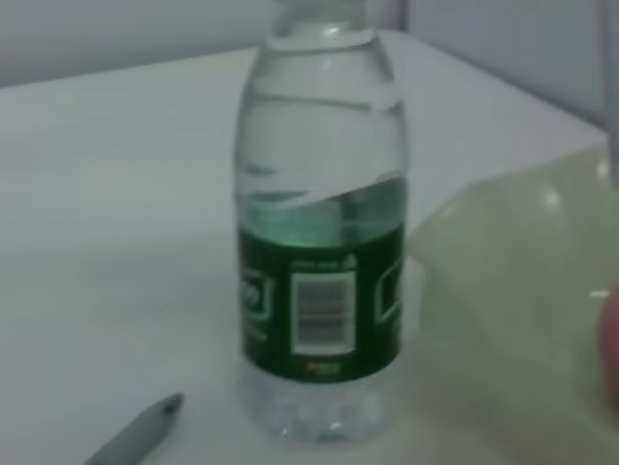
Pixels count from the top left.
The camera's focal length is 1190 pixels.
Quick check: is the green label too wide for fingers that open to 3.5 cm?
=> yes
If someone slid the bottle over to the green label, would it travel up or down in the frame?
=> down
